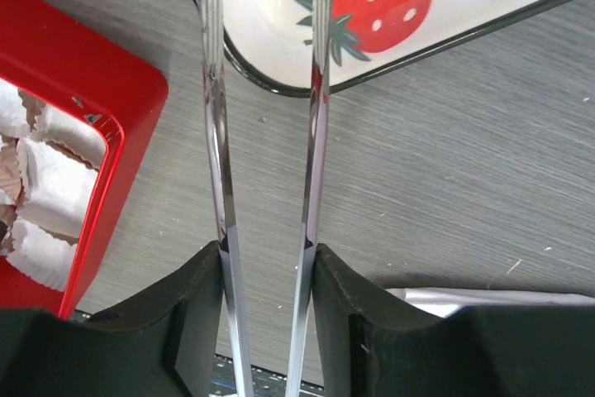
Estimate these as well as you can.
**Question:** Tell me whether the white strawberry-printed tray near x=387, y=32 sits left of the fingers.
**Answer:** No.

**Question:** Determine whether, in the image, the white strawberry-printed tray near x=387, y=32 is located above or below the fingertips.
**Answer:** The white strawberry-printed tray near x=387, y=32 appears above the fingertips in the image.

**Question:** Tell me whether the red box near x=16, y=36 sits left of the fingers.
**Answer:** Yes.

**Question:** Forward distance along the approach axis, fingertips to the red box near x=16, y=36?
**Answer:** Close to 8 centimetres.

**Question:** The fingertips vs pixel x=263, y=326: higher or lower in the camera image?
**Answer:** In the camera image, the fingertips appear higher than pixel x=263, y=326.

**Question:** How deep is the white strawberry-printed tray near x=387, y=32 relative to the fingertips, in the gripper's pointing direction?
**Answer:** About 8 centimetres, forward only.

